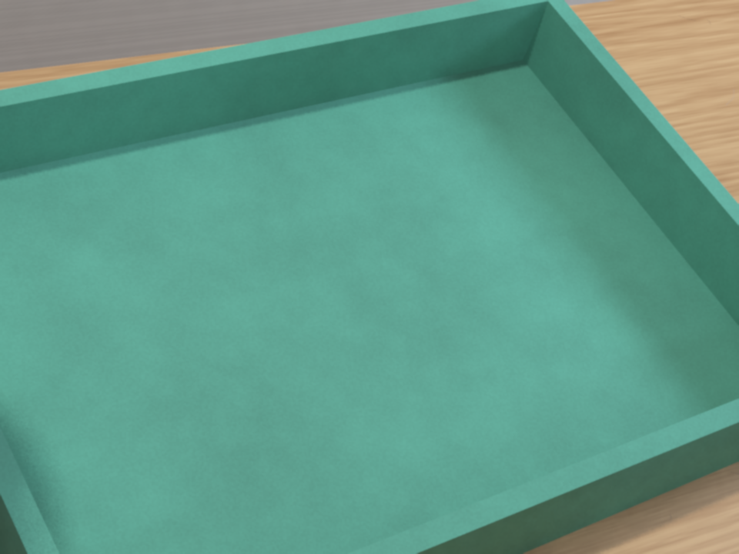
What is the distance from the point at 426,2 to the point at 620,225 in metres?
0.294

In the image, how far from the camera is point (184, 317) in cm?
42.6

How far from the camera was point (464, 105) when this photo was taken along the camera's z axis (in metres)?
0.519

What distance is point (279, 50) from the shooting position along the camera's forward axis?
47.0 centimetres

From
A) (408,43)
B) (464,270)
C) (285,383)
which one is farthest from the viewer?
(408,43)

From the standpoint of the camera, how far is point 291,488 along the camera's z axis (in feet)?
1.304

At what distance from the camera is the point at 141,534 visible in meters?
0.377

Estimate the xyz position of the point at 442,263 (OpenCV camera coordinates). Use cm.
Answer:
(2.3, -0.4, 46.6)

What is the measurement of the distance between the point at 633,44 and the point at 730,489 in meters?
0.206

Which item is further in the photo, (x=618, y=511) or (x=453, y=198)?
(x=453, y=198)

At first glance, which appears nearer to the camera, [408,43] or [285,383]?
[285,383]

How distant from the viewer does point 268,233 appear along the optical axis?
0.456 m

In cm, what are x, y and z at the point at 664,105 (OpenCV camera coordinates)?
(11.3, -6.6, 55.2)

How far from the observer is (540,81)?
53.8 cm

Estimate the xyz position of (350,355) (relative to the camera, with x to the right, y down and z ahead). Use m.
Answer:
(-0.006, 0.023, 0.433)

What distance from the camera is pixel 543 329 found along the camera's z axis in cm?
45.8

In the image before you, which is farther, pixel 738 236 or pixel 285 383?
pixel 738 236

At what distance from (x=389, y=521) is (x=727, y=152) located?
0.225 m

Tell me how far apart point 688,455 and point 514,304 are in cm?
7.8

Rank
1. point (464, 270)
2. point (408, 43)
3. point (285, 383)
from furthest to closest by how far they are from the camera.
point (408, 43) → point (464, 270) → point (285, 383)

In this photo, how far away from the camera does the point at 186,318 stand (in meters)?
0.426

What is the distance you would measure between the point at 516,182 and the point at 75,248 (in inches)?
6.13

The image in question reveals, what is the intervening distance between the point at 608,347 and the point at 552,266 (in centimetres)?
3.5
